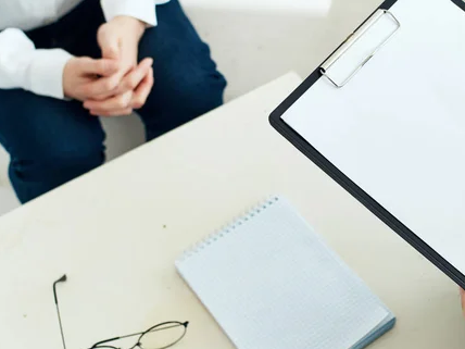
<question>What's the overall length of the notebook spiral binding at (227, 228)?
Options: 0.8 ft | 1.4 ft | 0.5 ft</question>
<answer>0.5 ft</answer>
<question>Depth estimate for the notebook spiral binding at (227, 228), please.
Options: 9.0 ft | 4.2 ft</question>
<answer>4.2 ft</answer>
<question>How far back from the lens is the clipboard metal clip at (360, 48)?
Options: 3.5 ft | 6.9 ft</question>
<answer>3.5 ft</answer>
